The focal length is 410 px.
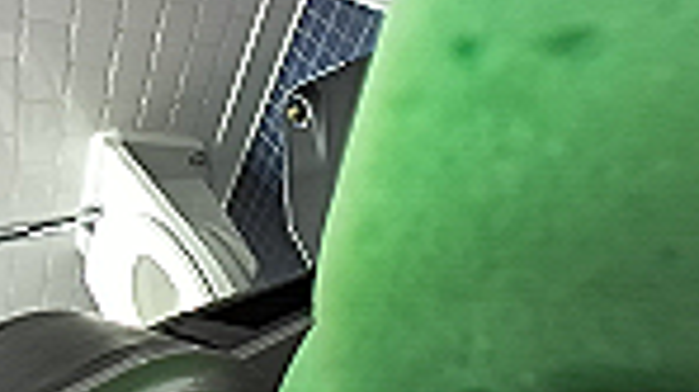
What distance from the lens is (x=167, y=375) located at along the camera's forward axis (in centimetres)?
15.5

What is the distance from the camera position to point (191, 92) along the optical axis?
101.7 centimetres

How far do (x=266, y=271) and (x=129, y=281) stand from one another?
44.7 centimetres

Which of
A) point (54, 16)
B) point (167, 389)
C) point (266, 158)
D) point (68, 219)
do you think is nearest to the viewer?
point (167, 389)

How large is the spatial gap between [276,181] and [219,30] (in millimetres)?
422

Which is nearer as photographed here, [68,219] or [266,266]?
[68,219]

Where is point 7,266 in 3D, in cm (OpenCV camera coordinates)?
(-83.6, 17.3, 98.3)

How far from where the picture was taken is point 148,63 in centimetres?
90.0

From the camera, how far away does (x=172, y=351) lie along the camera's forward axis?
0.163 metres

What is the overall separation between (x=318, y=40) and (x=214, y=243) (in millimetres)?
560

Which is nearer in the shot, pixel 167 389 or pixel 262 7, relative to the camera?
pixel 167 389

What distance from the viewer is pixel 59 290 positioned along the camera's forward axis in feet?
3.700

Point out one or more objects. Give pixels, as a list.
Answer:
- sponge (550, 219)

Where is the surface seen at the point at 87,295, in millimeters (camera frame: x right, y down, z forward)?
(-779, 295, 1201)

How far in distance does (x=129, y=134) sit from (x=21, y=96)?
22.3 centimetres

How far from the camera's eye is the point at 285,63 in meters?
1.129

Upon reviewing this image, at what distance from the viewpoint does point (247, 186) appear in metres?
1.276

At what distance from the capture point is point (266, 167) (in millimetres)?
1207
